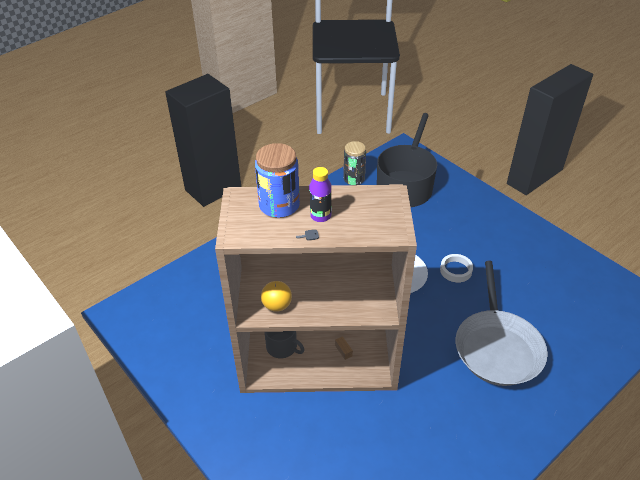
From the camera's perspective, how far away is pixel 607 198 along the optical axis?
318.8 cm

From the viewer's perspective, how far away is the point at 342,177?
2.318 m

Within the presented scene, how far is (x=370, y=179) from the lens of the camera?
2308mm

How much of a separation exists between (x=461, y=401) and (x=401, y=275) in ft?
1.452

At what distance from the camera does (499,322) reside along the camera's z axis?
1831 mm

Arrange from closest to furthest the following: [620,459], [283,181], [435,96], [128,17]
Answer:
1. [283,181]
2. [620,459]
3. [435,96]
4. [128,17]

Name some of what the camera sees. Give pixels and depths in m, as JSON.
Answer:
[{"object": "pan", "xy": [500, 343], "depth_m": 1.796}, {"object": "mug", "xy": [282, 346], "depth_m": 1.716}]

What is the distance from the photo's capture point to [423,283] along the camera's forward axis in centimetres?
193.9

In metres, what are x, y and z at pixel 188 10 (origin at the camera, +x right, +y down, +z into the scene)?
(-0.938, -1.637, 4.665)

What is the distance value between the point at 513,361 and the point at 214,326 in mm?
828

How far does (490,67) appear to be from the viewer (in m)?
4.071

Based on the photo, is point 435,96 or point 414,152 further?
point 435,96

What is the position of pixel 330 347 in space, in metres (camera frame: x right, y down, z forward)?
(0.029, 0.292, 1.777)

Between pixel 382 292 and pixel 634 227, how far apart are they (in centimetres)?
197.6

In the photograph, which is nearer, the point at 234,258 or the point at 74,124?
the point at 234,258

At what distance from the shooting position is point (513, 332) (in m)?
1.822

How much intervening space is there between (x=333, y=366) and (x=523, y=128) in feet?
5.859

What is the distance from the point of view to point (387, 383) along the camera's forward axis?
1.695 meters
